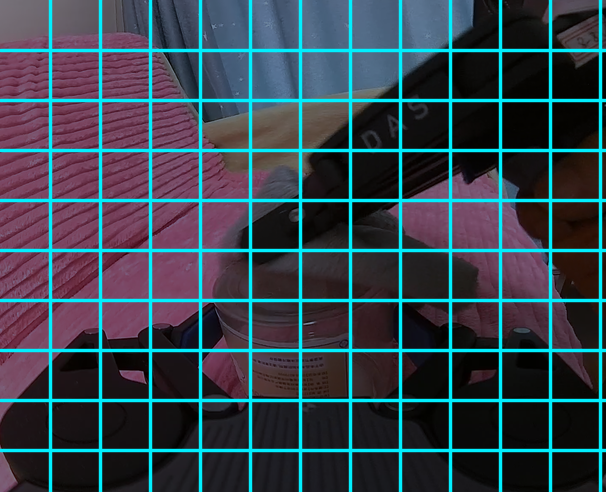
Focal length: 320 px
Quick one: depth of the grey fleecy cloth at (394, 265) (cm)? 11 cm
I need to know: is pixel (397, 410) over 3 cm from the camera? yes
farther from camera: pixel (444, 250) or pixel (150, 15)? pixel (150, 15)
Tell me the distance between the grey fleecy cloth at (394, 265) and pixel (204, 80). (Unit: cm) 80 cm
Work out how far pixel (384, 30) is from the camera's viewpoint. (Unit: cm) 61 cm
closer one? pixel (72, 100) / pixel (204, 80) pixel (72, 100)
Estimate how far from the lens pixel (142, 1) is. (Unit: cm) 60 cm
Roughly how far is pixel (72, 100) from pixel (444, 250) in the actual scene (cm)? 57 cm
